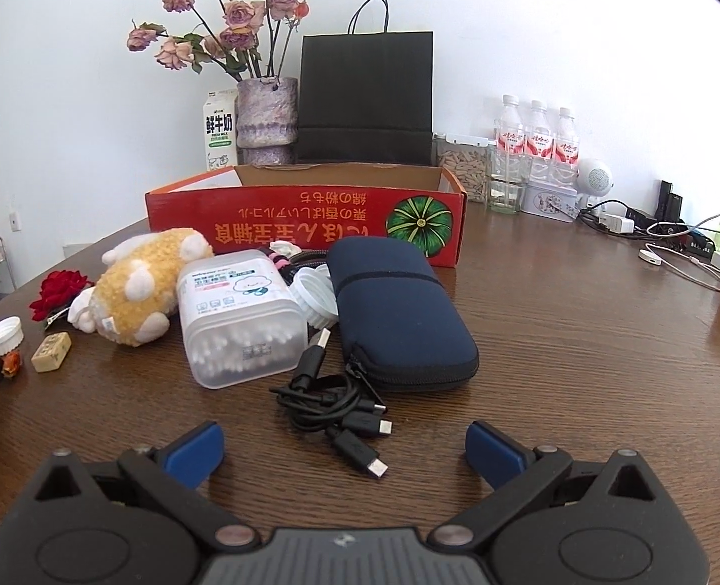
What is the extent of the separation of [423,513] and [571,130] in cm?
79.8

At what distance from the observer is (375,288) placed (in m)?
0.21

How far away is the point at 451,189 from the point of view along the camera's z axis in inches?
16.26

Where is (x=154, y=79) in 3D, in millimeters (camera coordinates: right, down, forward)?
(-540, -600, 778)

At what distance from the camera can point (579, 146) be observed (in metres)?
0.64

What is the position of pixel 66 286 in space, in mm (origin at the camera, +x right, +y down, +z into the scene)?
(-242, -13, 238)

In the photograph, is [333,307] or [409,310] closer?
[409,310]

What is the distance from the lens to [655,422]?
159mm

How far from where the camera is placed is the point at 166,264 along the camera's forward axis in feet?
0.75

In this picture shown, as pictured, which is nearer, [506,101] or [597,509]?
[597,509]

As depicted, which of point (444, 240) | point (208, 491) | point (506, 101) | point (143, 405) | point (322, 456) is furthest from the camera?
point (506, 101)

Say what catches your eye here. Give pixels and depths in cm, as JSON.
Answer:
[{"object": "red cardboard box", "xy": [305, 226], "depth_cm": 34.8}]

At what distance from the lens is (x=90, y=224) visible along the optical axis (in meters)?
1.01

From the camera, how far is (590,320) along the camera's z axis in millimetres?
266

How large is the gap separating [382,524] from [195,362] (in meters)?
0.12

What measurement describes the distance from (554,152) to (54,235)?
1606 mm

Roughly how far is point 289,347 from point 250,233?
20.3 centimetres

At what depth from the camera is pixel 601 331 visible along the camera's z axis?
0.25 meters
